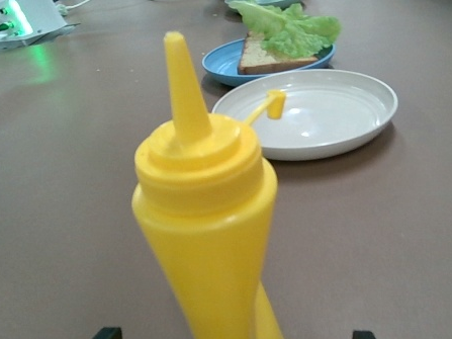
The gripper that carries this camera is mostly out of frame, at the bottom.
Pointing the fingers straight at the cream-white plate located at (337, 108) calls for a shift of 94 mm to the right and 125 mm up.
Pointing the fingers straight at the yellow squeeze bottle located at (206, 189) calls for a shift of 5 mm to the left and 68 mm up.
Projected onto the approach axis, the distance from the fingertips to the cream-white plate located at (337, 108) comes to 298 mm.
